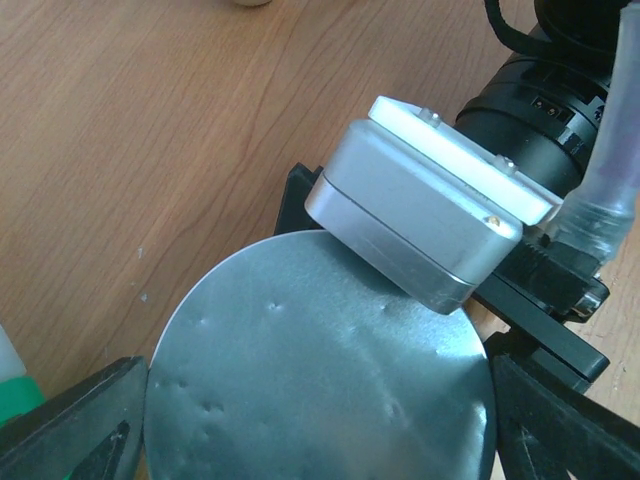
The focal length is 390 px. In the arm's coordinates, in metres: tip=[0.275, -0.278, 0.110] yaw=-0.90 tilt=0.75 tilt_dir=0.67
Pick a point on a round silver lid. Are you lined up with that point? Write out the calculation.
Round silver lid: pixel (298, 367)
Going straight down, the gripper lands at: (319, 383)
Error right in the picture ≈ -0.005 m
Error up in the picture ≈ 0.004 m
Picture right, in the arm's axes = (cos(yaw), sin(yaw)) = (cos(-0.90), sin(-0.90)) = (0.622, -0.783)
Picture up, in the arm's axes = (-sin(yaw), cos(yaw)) = (0.783, 0.622)
Move = error right × picture right + error up × picture up = -0.005 × (0.622, -0.783) + 0.004 × (0.783, 0.622) = (0.000, 0.006) m
New position = tip + move = (0.275, -0.278) + (0.000, 0.006) = (0.275, -0.272) m
Distance to move = √(0.000² + 0.006²) = 0.006 m
Lined up (within 0.02 m)? 0.006 < 0.02, so yes
